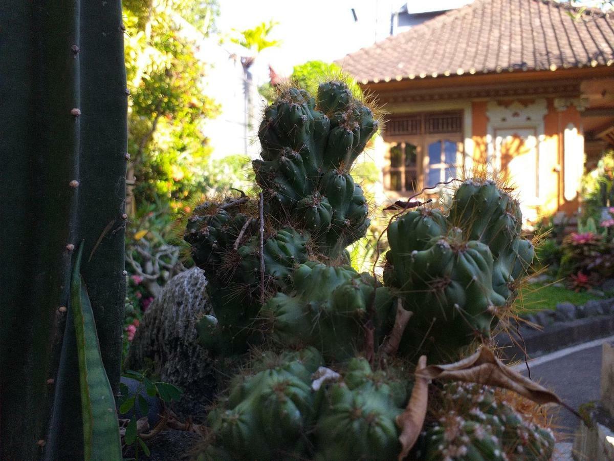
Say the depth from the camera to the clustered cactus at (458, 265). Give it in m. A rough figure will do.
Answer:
0.61m.
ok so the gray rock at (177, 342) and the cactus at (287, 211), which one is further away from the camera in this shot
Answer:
The gray rock.
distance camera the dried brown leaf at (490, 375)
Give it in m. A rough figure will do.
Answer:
0.60m.
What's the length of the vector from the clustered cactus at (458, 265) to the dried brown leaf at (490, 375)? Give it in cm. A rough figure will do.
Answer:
9cm.
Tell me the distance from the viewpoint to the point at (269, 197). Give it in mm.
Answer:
774mm.
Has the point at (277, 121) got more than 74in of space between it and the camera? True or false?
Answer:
False.
